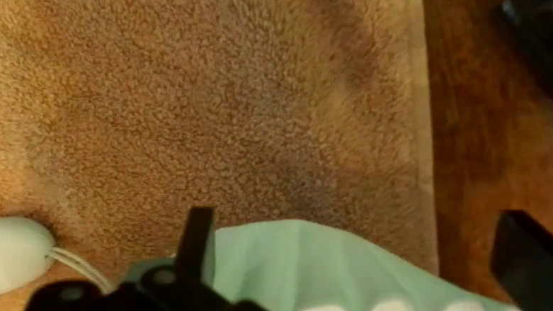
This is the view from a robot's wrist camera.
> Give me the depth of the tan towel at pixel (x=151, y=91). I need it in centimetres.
~24.4 centimetres.
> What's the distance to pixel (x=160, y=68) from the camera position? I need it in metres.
~0.242 metres.
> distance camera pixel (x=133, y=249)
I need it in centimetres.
~25.8 centimetres.
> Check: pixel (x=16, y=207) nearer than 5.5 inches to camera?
No.
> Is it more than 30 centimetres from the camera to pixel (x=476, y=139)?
No.
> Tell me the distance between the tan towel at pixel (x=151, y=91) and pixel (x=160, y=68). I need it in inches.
~0.5 inches.
